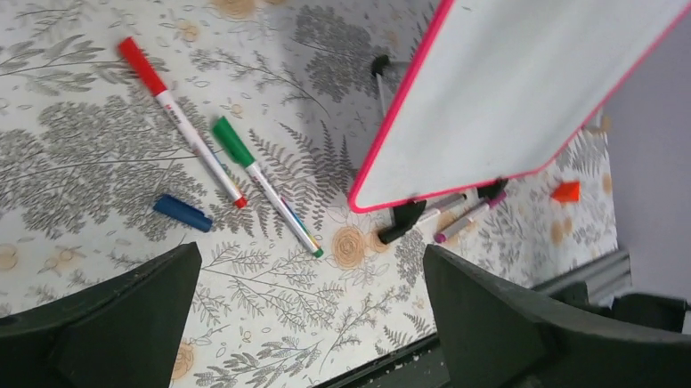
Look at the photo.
Query: With x increasing rightward, is the step dx from the image centre to the blank whiteboard near x=529, y=50 positive? Return JSON.
Result: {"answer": "yes"}
Query: Suppose the blank whiteboard near x=529, y=50 and a cup placed at the exact middle of the image trade positions. Which way does the cup travel, right or left? Return JSON.
Result: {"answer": "right"}
